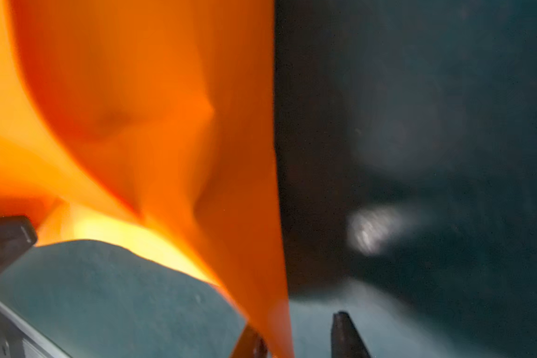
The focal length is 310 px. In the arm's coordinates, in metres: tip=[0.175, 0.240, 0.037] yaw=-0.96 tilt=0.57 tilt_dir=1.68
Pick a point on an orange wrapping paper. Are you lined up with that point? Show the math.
Orange wrapping paper: pixel (53, 19)
Where the gripper would land: (289, 335)
Gap right in the picture ≈ -0.027 m
Gap up in the picture ≈ 0.080 m
Picture right, in the arm's axes = (cos(yaw), sin(yaw)) = (cos(-0.96), sin(-0.96)) = (0.574, -0.819)
Picture up, in the arm's axes = (-sin(yaw), cos(yaw)) = (0.819, 0.574)
Move = gap right × picture right + gap up × picture up = -0.027 × (0.574, -0.819) + 0.080 × (0.819, 0.574) = (0.050, 0.068) m
New position = tip + move = (0.175, 0.240) + (0.050, 0.068) = (0.225, 0.308) m
Length of the move = √(0.050² + 0.068²) = 0.084 m
Lined up (within 0.02 m)? 0.084 ≥ 0.02, so no
